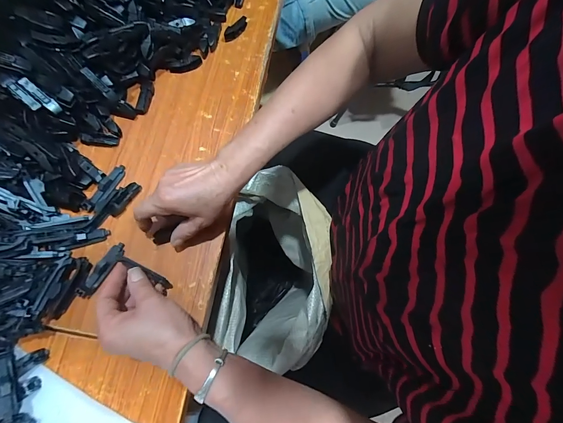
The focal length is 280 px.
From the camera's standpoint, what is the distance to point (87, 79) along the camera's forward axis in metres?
0.39

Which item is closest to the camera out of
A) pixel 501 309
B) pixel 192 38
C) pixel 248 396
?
pixel 501 309

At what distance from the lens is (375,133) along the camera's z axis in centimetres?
107.6

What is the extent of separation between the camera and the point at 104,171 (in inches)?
16.37

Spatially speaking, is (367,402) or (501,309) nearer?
(501,309)

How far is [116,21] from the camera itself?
0.39m

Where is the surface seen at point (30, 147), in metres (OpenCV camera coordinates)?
(-0.319, -0.081, 0.355)

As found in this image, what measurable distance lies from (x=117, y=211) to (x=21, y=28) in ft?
0.85

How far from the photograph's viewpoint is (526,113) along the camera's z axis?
0.602 ft

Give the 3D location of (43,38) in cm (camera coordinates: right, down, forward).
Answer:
(-30.5, -22.2, 35.7)

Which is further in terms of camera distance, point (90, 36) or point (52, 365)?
point (90, 36)

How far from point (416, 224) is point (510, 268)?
0.08 m

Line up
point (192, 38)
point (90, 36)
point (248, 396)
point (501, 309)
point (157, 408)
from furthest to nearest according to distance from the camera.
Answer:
point (192, 38), point (90, 36), point (157, 408), point (248, 396), point (501, 309)

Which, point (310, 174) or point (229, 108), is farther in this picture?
point (310, 174)

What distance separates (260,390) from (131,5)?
0.52 m

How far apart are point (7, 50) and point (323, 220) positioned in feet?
1.59

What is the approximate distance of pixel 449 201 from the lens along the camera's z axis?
22.4 centimetres

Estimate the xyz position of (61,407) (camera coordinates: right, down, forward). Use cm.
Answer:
(-25.6, 22.7, 32.4)

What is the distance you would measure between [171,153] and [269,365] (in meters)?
0.35

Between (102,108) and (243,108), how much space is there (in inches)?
8.11

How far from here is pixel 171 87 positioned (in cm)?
44.7

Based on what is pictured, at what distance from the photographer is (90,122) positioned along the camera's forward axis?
398 millimetres

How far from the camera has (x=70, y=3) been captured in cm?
37.2
